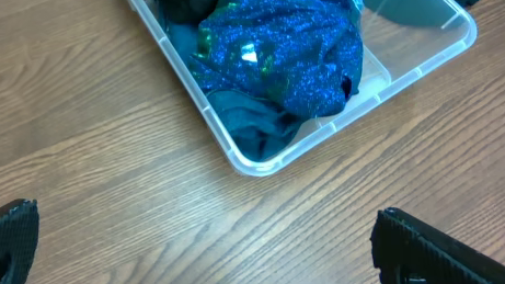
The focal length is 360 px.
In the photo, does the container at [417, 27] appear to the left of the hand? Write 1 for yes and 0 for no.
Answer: 0
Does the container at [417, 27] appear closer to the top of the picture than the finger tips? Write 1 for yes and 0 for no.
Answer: 1
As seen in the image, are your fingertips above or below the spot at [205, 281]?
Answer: above
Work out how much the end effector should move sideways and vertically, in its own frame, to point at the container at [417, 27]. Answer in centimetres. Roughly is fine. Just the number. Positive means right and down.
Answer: [23, 3]
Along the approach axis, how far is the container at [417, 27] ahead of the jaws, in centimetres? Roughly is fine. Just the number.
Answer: 31
